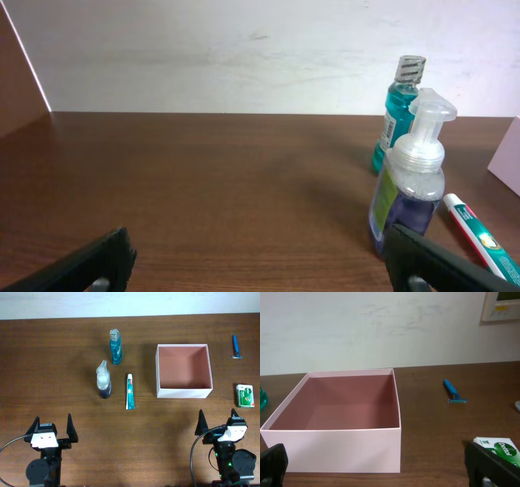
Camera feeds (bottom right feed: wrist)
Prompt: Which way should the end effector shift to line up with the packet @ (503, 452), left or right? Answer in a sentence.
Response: Relative to the end effector, the packet @ (503, 452) falls on the right.

